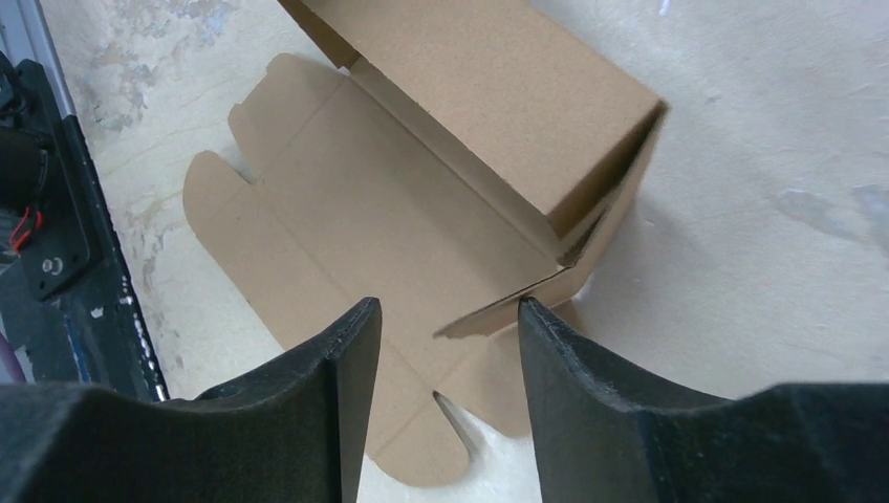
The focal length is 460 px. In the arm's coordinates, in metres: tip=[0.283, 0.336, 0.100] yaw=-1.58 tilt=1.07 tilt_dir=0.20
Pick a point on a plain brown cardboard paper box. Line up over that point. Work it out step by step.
Plain brown cardboard paper box: pixel (446, 161)
Where the gripper would land: (511, 311)
Error right in the image ≈ -0.034 m
Error up in the image ≈ 0.083 m
Image right, in the arm's axes = (cos(yaw), sin(yaw)) = (cos(-1.58), sin(-1.58)) = (-0.009, -1.000)
Image up, in the arm's axes = (-sin(yaw), cos(yaw)) = (1.000, -0.009)
Move = error right * image right + error up * image up = -0.034 * (-0.009, -1.000) + 0.083 * (1.000, -0.009) = (0.083, 0.033) m
New position = tip + move = (0.283, 0.336) + (0.083, 0.033) = (0.366, 0.369) m
Distance to move = sqrt(0.083^2 + 0.033^2) = 0.089 m
Lined up before the move (within 0.02 m)? 0.089 >= 0.02, so no
